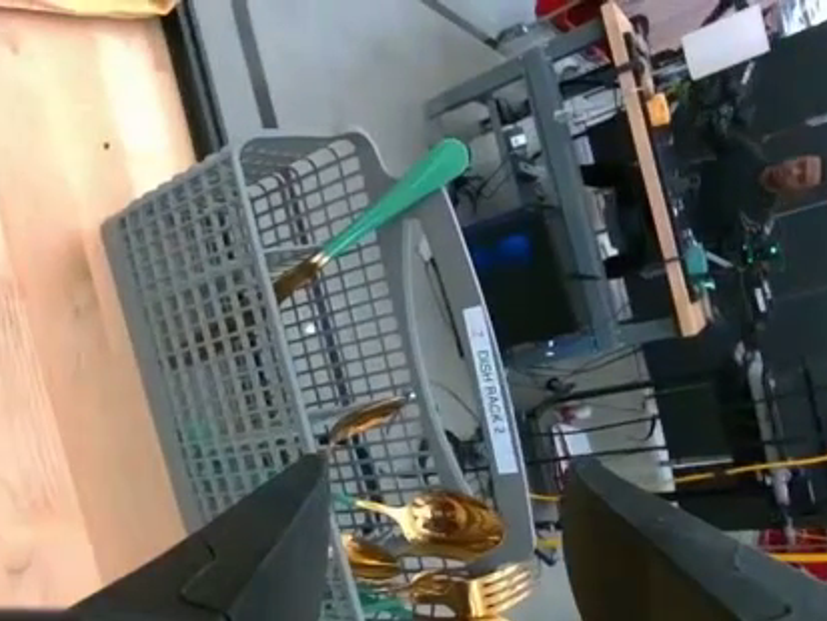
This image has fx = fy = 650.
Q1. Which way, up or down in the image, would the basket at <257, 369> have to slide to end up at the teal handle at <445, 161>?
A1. up

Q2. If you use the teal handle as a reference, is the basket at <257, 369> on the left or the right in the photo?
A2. left

